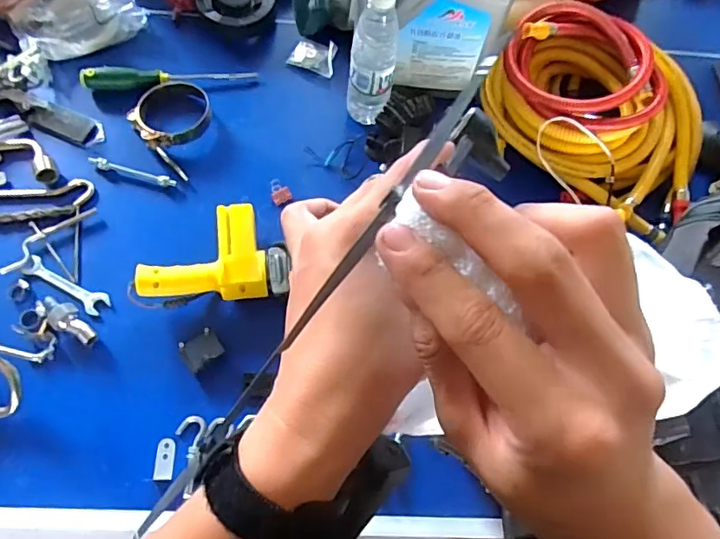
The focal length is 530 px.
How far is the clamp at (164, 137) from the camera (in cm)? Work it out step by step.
Opposite edges: (126, 117), (188, 179)
Physical span parallel to the image plane ≈ 12.5 cm
Span in pixels = √((188 − 126)² + (179 − 117)²) = 88 px
Distance from the camera = focal length × physical span / span in pixels = 530 × 12.5 / 88 = 75.3 cm
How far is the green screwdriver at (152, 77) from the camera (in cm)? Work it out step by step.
Opposite edges: (78, 77), (258, 77)
Physical span parallel to the image plane ≈ 27.0 cm
Span in pixels = 258 − 78 = 180 px
Distance from the camera = focal length × physical span / span in pixels = 530 × 27.0 / 180 = 79.5 cm
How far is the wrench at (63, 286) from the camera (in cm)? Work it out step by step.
Opposite edges: (30, 258), (110, 307)
Physical span parallel to the image plane ≈ 12.0 cm
Span in pixels = √((110 − 30)² + (307 − 258)²) = 94 px
Distance from the camera = focal length × physical span / span in pixels = 530 × 12.0 / 94 = 67.7 cm
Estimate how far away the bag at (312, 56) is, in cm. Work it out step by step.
Opposite edges: (288, 57), (333, 74)
Physical span parallel to the image plane ≈ 7.6 cm
Span in pixels = √((333 − 288)² + (74 − 57)²) = 48 px
Distance from the camera = focal length × physical span / span in pixels = 530 × 7.6 / 48 = 83.9 cm
